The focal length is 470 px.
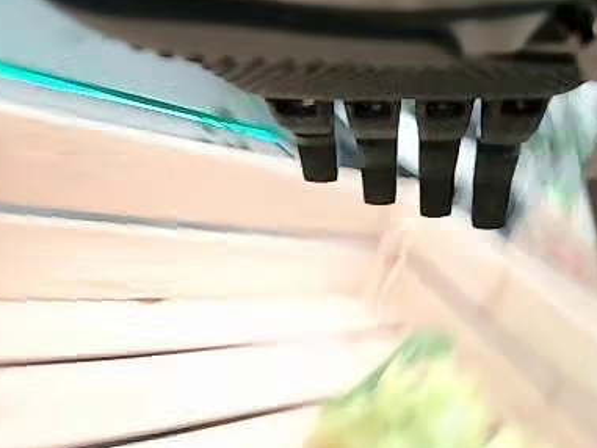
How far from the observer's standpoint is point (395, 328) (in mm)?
424

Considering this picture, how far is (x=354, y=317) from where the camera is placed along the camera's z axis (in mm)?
421

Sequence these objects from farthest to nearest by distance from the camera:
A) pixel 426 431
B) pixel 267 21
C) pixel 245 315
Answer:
pixel 245 315
pixel 426 431
pixel 267 21

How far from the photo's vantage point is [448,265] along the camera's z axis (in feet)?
1.331

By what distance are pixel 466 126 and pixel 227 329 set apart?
276 millimetres

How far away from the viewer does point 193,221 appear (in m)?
0.361

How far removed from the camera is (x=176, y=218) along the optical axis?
0.355 meters

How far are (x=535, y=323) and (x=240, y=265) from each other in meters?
0.232

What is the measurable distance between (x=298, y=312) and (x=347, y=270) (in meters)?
0.061

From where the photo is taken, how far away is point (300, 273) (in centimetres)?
41.1

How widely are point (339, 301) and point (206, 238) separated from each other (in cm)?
13.7

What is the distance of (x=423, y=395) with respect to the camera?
0.879ft

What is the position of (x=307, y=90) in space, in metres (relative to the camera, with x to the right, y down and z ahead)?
(0.002, -0.021, 0.077)

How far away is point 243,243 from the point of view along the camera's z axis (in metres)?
0.382

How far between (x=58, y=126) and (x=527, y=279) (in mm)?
328

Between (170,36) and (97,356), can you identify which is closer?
(170,36)

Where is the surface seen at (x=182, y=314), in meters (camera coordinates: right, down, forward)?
(-0.079, 0.065, 0.357)

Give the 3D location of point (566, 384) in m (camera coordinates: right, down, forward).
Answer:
(0.185, 0.112, 0.295)

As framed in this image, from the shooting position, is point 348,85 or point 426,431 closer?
point 348,85

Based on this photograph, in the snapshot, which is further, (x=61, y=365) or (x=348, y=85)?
(x=61, y=365)

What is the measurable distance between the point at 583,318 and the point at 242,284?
26.1 centimetres

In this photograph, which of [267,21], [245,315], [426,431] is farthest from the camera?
[245,315]

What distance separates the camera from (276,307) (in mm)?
399
